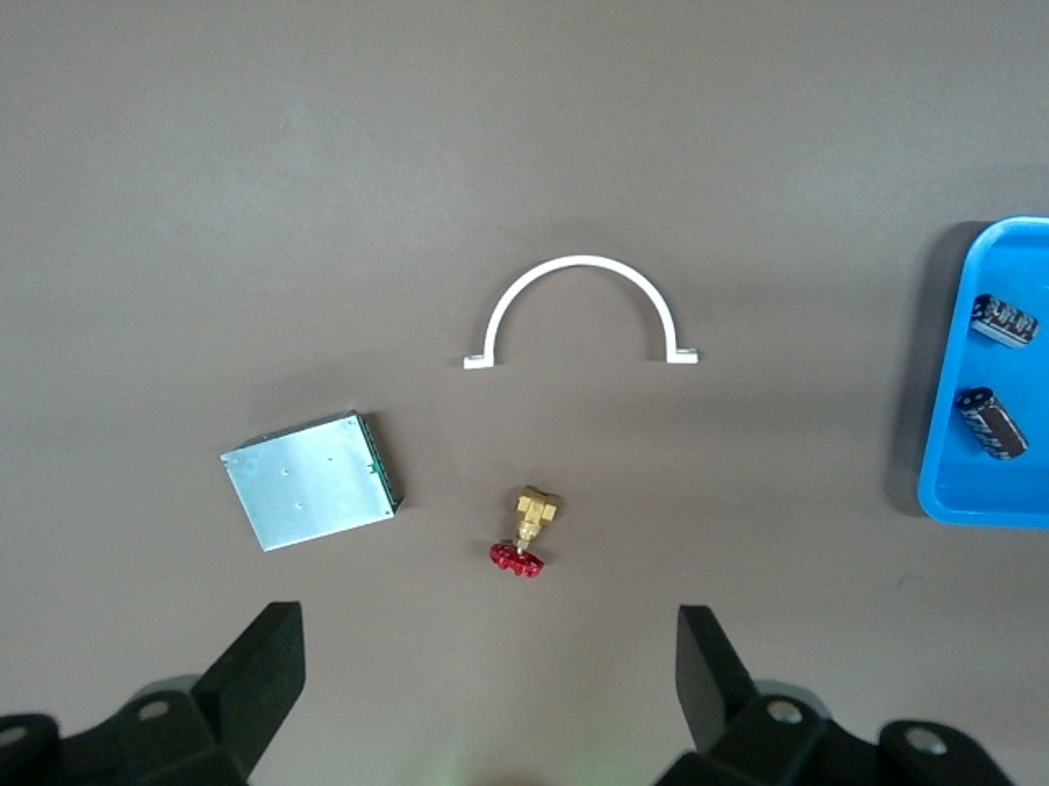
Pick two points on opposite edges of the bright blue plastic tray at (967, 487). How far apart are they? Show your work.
Actual span ≈ 25.4 cm
Edges: (983, 231), (983, 524)
Span in pixels = 524 - 231 = 293 px
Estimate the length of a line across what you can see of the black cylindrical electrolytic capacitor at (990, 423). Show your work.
Actual span ≈ 6.8 cm
Edges: (967, 390), (1014, 456)
Span in pixels = √((1014 - 967)² + (456 - 390)²) = 81 px
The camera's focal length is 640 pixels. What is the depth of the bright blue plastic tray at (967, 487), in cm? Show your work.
Distance = focal length · actual span / span in pixels = 640 · 25.4 / 293 = 55.5 cm
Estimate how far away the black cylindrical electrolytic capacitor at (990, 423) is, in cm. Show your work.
Distance = focal length · actual span / span in pixels = 640 · 6.8 / 81 = 53.7 cm
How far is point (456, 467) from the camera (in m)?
0.59
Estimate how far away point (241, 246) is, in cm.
54.4
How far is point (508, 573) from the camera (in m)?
0.62
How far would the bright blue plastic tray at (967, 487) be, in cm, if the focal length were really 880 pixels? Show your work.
Distance = focal length · actual span / span in pixels = 880 · 25.4 / 293 = 76.3 cm
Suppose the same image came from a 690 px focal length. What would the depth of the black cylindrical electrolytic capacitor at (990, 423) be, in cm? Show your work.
Distance = focal length · actual span / span in pixels = 690 · 6.8 / 81 = 57.9 cm
